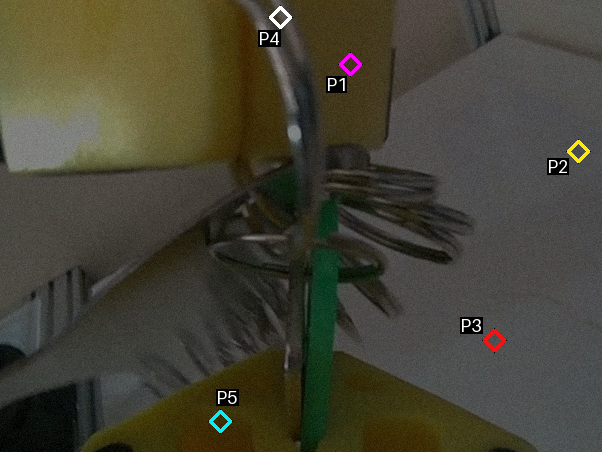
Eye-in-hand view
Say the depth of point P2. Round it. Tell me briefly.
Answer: Roughly 58cm.
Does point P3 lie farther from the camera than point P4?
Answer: Yes
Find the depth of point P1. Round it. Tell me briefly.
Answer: About 6cm from the camera.
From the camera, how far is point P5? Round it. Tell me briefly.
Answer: 7cm.
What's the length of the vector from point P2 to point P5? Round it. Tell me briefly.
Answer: Around 60cm, point to point.
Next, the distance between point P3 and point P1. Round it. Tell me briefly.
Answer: Straight line: 45cm.
